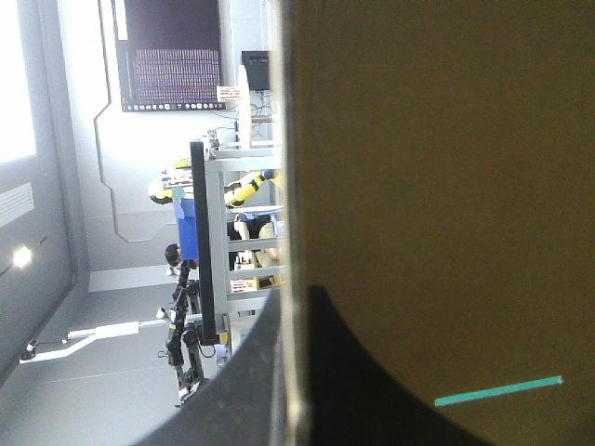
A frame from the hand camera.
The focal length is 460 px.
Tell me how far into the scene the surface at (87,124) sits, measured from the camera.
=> roughly 3.88 meters
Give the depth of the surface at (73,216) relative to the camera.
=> roughly 4.04 meters
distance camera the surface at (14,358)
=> roughly 3.29 meters
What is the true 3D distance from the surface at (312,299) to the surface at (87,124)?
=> roughly 4.20 meters
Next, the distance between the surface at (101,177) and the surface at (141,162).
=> roughly 0.36 meters
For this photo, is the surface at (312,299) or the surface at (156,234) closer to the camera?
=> the surface at (312,299)
